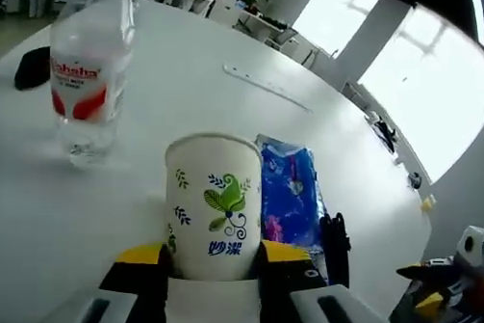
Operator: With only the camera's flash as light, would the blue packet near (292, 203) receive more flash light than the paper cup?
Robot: no
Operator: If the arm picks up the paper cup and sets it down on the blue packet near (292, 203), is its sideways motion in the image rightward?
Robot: yes
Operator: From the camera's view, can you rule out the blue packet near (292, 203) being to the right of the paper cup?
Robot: no
